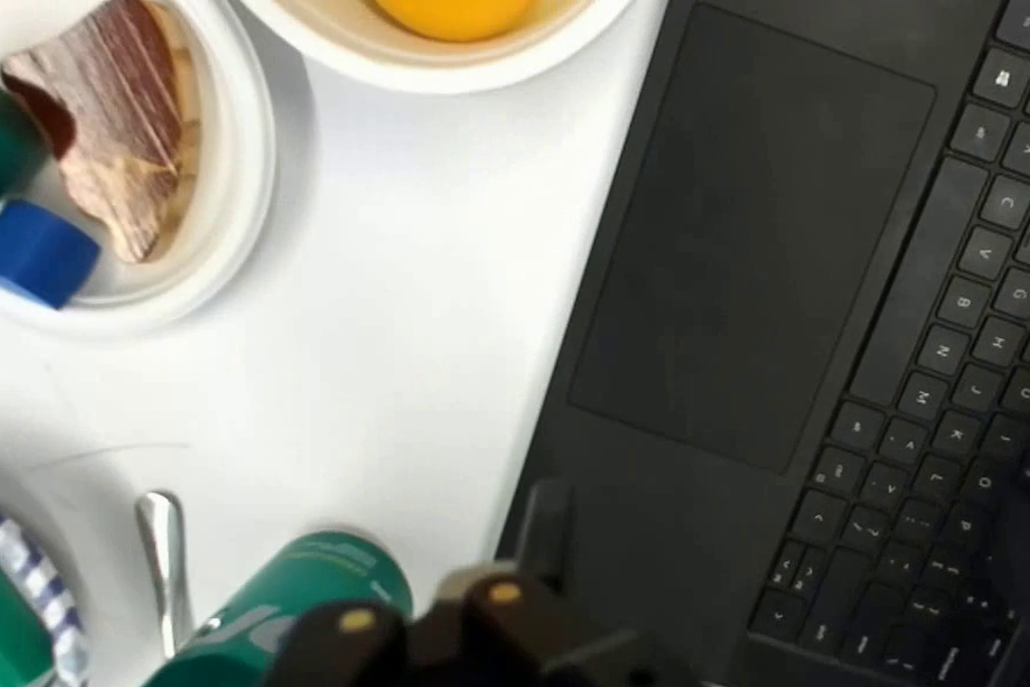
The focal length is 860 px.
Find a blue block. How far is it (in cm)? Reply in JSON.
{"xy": [33, 254], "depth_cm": 30.8}
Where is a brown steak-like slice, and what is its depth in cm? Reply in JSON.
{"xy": [110, 128], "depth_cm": 30.3}
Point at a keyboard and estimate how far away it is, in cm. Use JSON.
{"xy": [993, 340], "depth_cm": 31.9}
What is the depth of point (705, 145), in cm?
30.3
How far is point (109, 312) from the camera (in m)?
0.321
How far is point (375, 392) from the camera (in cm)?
33.6
